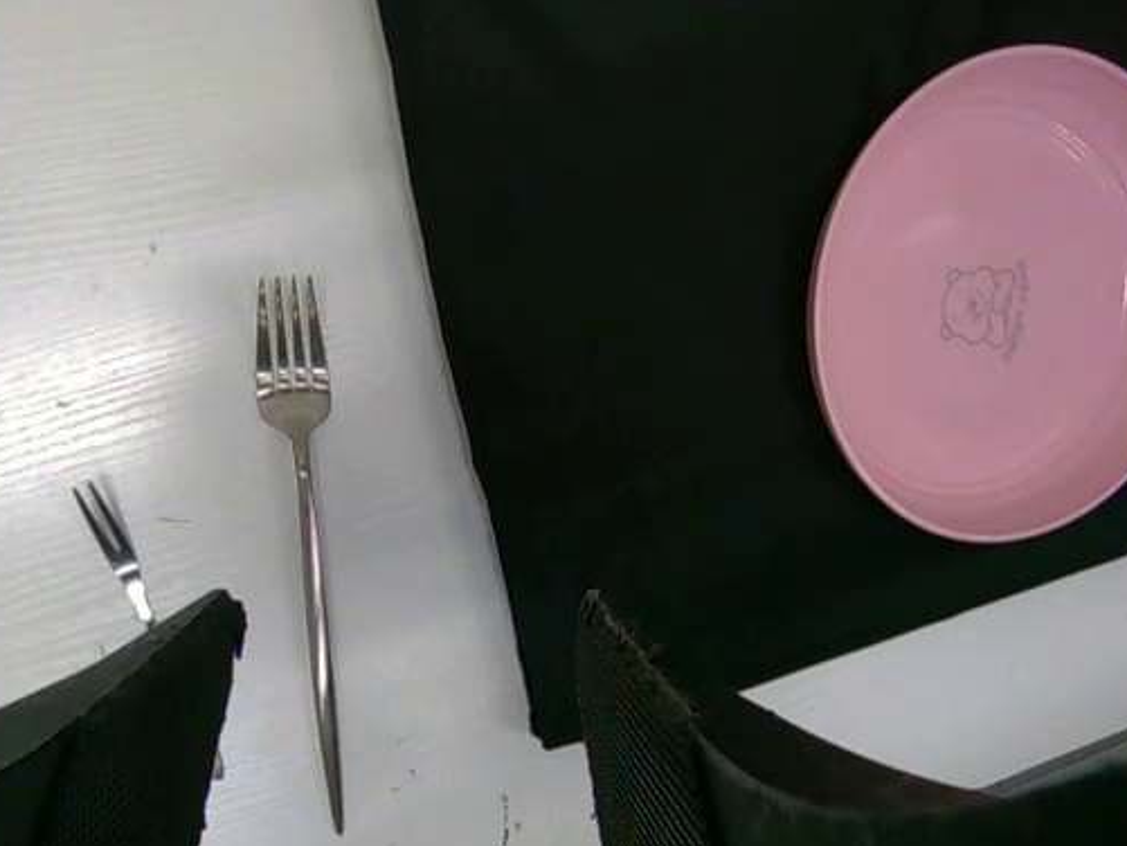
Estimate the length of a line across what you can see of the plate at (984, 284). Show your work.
Real size ≈ 19.6 cm
Opposite edges: (981, 57), (981, 541)
Apparent size = 541 − 57 = 484 px
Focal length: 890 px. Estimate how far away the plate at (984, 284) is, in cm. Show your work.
Distance = focal length × real size / apparent size = 890 × 19.6 / 484 = 36.0 cm
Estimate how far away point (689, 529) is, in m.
0.368
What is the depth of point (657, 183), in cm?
34.1
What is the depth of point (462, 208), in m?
0.322
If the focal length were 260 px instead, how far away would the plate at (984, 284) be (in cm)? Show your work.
Distance = focal length × real size / apparent size = 260 × 19.6 / 484 = 10.5 cm
